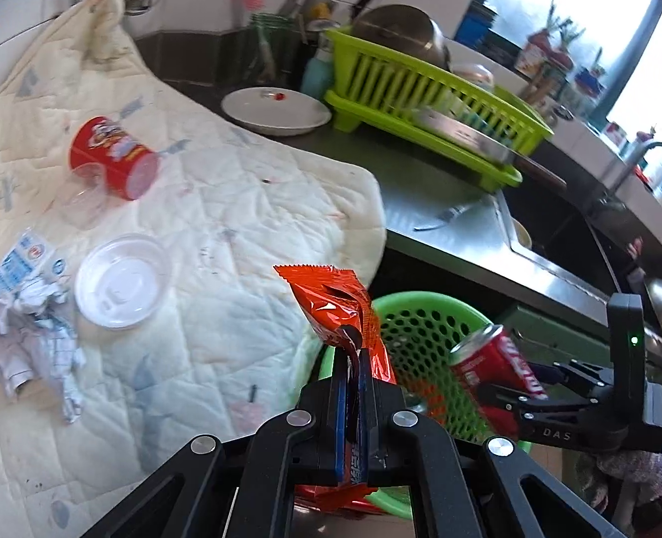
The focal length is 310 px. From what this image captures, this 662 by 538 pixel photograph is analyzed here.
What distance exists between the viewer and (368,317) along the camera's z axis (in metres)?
0.130

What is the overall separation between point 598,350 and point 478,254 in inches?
16.31

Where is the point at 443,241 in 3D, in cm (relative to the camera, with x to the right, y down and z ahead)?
(15.2, -3.9, 39.6)

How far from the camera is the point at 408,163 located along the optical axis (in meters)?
0.507

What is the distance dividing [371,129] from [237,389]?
524 mm

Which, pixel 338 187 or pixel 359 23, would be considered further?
pixel 359 23

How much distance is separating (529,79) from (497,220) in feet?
1.627

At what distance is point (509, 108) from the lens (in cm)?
38.5

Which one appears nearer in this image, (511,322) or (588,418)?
(588,418)

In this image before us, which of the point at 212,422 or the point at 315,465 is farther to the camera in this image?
the point at 212,422

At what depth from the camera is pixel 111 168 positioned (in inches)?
9.83

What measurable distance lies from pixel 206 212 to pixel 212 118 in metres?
0.191

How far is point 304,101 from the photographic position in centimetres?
51.6

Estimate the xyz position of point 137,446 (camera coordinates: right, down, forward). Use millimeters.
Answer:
(-141, 123, 159)

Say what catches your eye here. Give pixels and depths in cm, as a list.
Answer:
- sink (560,227): 76.9 cm
- green perforated basket (416,306): 36.8 cm
- quilted cloth (226,197): 32.7 cm
- lime dish rack (426,97): 42.7 cm
- white plate (276,112): 49.6 cm
- steel counter (451,237): 40.6 cm

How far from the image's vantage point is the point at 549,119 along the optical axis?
609mm

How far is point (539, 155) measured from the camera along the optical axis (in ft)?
2.225

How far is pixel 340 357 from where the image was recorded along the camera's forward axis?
0.112m
